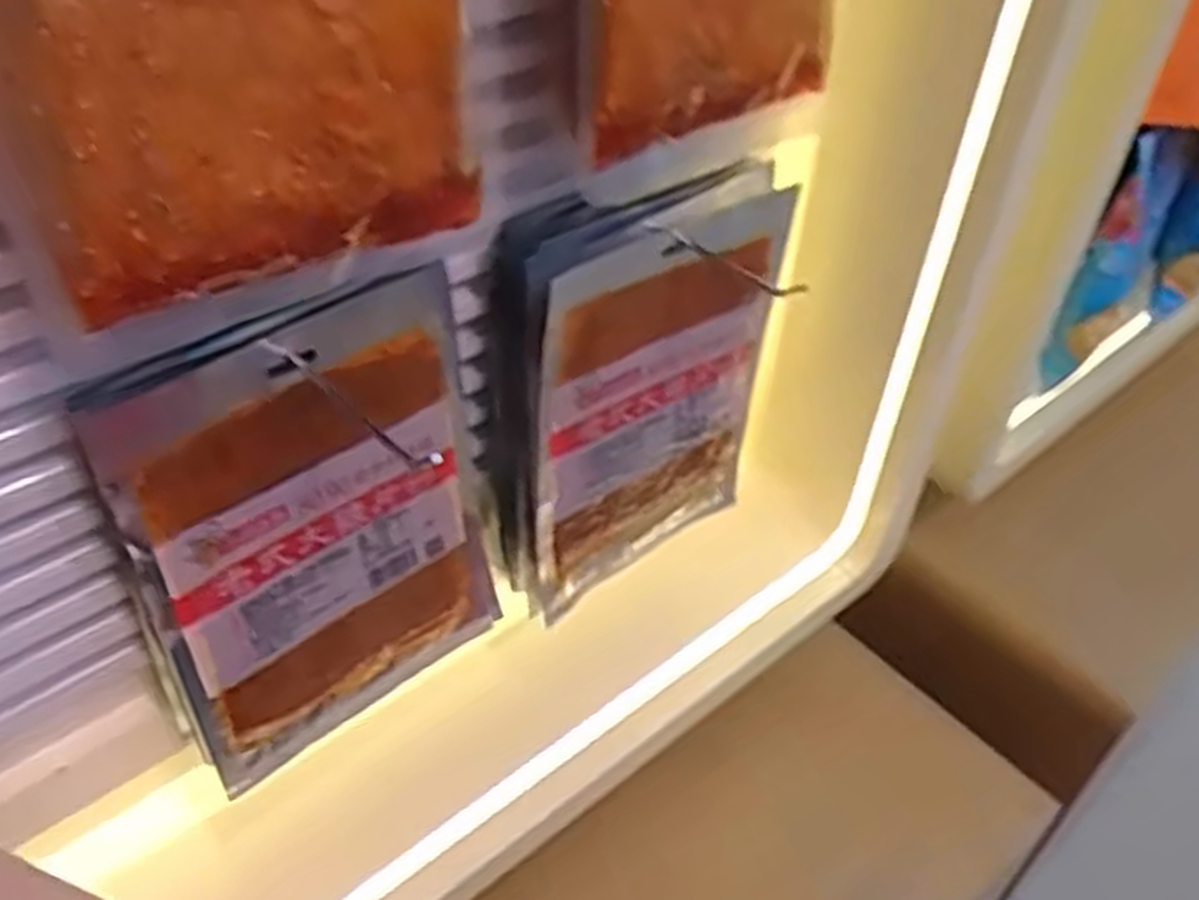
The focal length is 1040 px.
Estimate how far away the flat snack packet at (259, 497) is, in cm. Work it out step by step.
Edge pixels: (232, 328), (381, 697)
Actual size ≈ 19.8 cm
Size in pixels = √((381 - 232)² + (697 - 328)²) = 398 px
Distance = focal length · actual size / size in pixels = 1040 · 19.8 / 398 = 51.7 cm
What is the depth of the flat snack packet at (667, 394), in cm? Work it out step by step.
Edge pixels: (765, 165), (549, 624)
Actual size ≈ 29.5 cm
Size in pixels = √((765 - 549)² + (624 - 165)²) = 507 px
Distance = focal length · actual size / size in pixels = 1040 · 29.5 / 507 = 60.5 cm
